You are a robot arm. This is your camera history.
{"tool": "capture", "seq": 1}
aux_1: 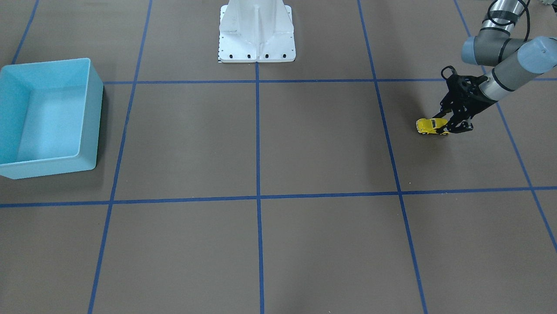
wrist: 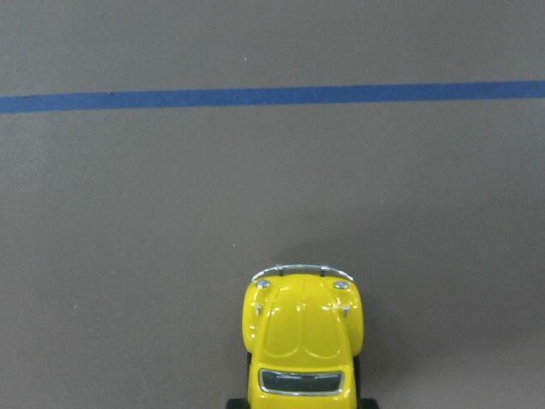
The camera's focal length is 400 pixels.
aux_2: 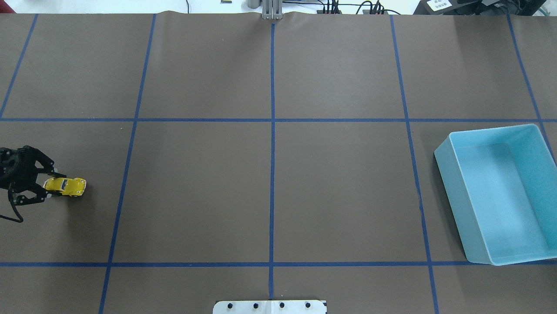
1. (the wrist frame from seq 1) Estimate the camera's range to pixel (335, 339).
Approximately 134 millimeters.
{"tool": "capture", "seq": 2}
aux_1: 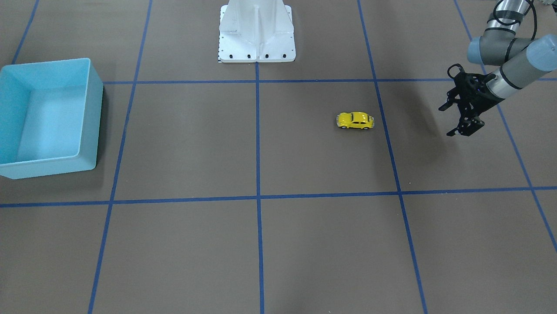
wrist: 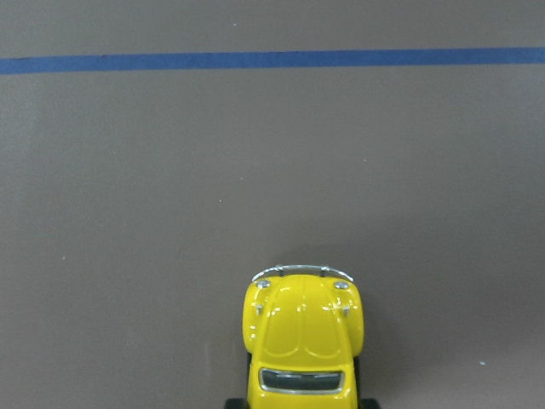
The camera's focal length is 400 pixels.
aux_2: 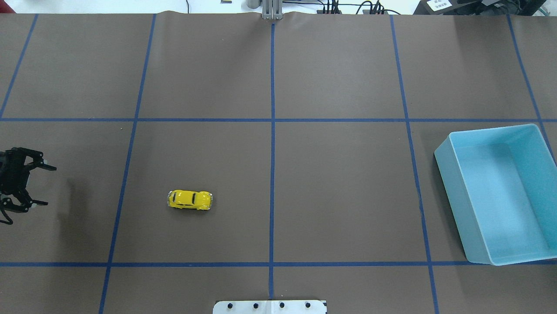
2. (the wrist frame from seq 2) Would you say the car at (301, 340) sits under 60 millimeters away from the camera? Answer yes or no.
No.
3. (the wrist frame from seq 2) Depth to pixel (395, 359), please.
Pixel (395, 359) sits about 177 millimeters away.
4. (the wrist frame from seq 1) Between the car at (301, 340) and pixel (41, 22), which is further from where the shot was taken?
Pixel (41, 22) is deeper.
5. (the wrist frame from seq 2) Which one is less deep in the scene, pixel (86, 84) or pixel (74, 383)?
Closer: pixel (74, 383)
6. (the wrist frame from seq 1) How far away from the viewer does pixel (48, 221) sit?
It's 196 millimeters away.
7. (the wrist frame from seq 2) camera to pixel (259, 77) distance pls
Somewhere near 216 millimeters.
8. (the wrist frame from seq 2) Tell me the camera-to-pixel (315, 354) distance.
Somewhere near 131 millimeters.
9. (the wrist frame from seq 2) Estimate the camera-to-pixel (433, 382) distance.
174 millimeters from the camera.
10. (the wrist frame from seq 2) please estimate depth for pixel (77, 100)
About 214 millimeters.
